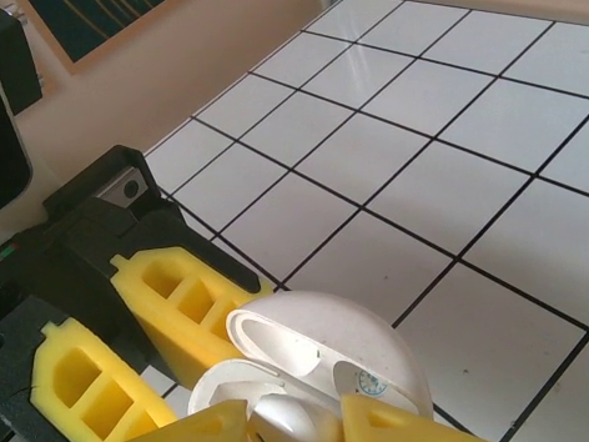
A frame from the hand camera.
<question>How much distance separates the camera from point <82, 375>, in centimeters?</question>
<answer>11.5 cm</answer>
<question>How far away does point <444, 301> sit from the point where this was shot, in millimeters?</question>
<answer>352 mm</answer>
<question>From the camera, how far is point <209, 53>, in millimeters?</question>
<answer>703 mm</answer>
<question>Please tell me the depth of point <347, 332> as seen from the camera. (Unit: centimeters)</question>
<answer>9.7 cm</answer>
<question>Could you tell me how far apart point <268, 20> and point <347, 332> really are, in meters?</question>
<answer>0.724 m</answer>
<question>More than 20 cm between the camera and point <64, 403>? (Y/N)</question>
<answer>N</answer>
